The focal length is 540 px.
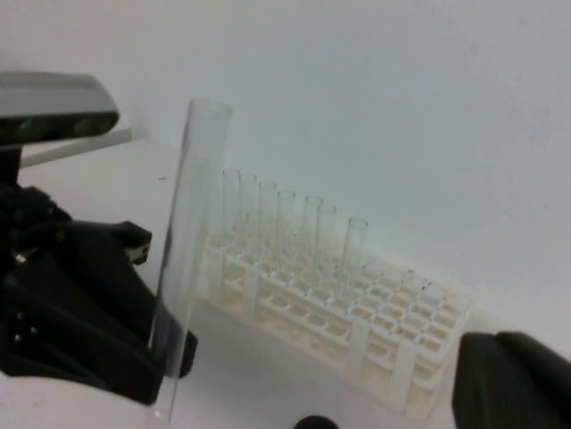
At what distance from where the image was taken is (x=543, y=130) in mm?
492

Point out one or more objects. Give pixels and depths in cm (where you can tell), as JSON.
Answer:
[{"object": "held test tube", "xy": [189, 259]}, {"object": "rack", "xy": [358, 309], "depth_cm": 46.3}]

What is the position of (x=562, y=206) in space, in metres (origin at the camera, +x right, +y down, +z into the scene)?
(0.264, -0.014, 0.506)

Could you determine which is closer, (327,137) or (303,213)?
(303,213)

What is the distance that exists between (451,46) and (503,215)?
0.580ft

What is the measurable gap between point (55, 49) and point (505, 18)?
0.86m

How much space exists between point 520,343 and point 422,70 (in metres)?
0.49

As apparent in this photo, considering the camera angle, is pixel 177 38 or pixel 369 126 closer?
pixel 369 126

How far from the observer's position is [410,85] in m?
0.57

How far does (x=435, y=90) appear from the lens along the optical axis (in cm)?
55.5

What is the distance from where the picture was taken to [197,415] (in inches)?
17.45

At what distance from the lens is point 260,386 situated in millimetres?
476

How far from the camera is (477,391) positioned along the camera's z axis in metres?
0.10

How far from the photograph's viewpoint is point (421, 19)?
21.25 inches

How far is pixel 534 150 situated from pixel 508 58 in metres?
0.09

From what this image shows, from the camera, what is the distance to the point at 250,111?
75.2cm

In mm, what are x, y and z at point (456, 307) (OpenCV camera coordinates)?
(155, 75, 472)

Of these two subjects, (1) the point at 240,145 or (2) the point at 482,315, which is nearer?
(2) the point at 482,315
